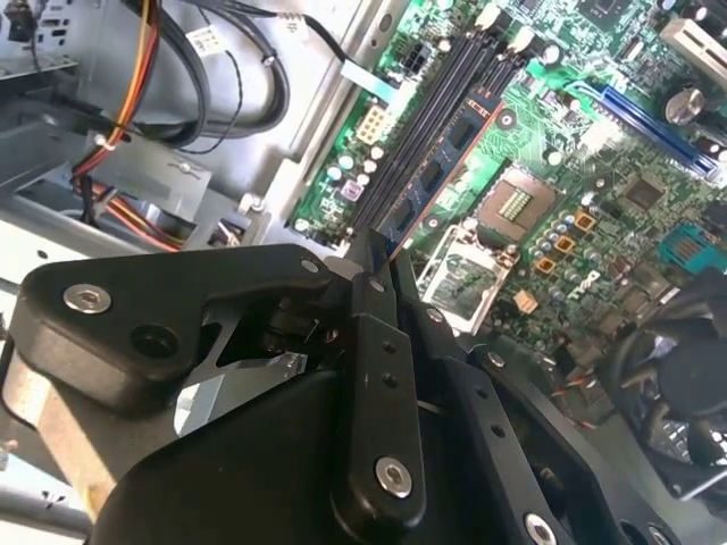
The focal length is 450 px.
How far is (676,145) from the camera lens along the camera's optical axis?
0.257 metres

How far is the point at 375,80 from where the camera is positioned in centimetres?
23.0

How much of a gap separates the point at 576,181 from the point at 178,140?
9.33 inches

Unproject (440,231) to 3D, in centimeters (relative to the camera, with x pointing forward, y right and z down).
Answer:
(29.4, 5.1, -2.7)

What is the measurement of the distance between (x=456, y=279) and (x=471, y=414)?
238 mm

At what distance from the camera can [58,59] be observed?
236mm

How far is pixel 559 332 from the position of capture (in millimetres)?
336

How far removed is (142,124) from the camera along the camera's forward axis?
0.249 metres

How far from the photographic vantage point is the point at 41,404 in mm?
66

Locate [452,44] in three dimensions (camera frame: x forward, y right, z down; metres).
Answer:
(0.236, 0.048, -0.120)

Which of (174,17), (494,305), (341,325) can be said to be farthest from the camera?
(494,305)

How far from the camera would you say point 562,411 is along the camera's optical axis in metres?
0.302

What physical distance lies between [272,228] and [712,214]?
0.283m

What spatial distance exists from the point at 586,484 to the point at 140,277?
0.297ft

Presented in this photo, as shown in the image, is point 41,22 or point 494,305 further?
point 494,305

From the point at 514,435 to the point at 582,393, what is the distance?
26.5 cm

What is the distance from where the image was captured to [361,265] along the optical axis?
13.6cm

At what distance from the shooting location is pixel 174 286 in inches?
3.18

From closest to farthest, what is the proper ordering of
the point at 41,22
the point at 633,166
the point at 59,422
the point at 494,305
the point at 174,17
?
the point at 59,422 → the point at 41,22 → the point at 174,17 → the point at 633,166 → the point at 494,305

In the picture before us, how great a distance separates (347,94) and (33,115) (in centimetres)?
15.8

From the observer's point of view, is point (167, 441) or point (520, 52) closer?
point (167, 441)

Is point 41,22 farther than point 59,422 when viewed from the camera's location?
Yes

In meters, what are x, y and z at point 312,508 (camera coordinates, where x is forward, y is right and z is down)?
(0.061, -0.007, 0.032)
